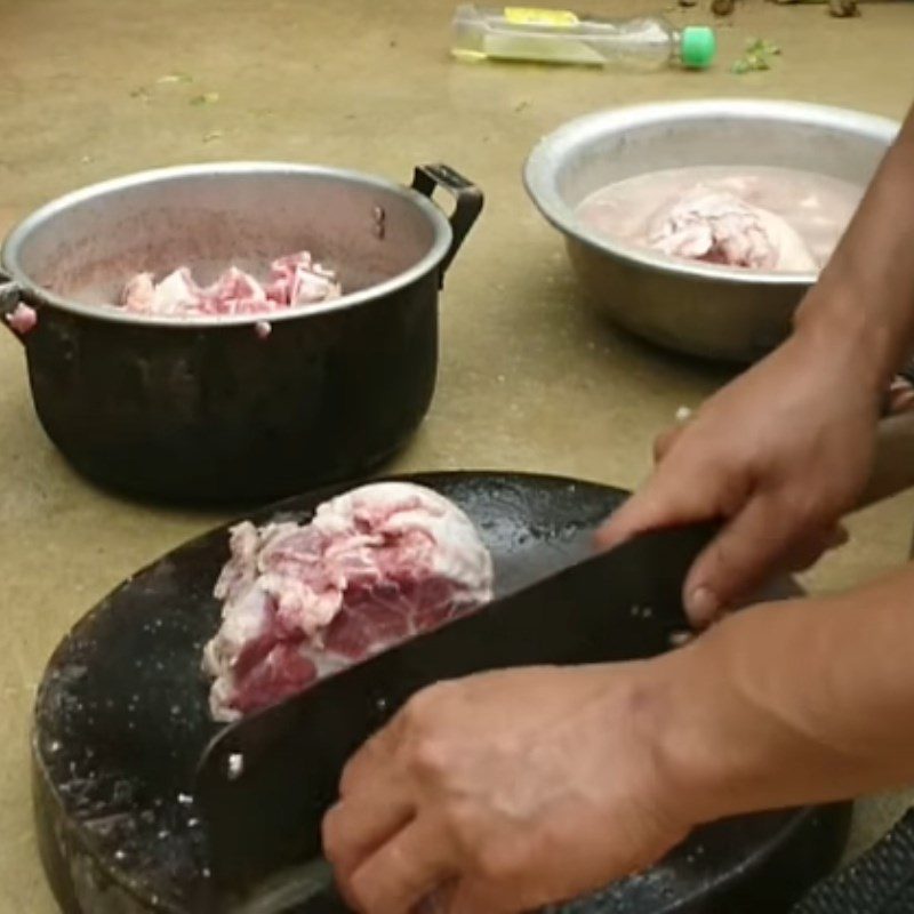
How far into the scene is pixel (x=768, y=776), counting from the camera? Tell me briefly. 3.6 ft, roughly.
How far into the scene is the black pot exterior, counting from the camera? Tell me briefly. 5.1 ft, roughly.
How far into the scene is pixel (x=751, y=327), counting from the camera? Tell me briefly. 5.6 ft, roughly.
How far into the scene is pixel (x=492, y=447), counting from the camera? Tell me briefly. 5.6 ft, roughly.
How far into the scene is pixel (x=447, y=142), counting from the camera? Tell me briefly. 7.4 ft, roughly.
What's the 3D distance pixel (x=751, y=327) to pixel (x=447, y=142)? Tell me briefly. About 2.0 ft apart.
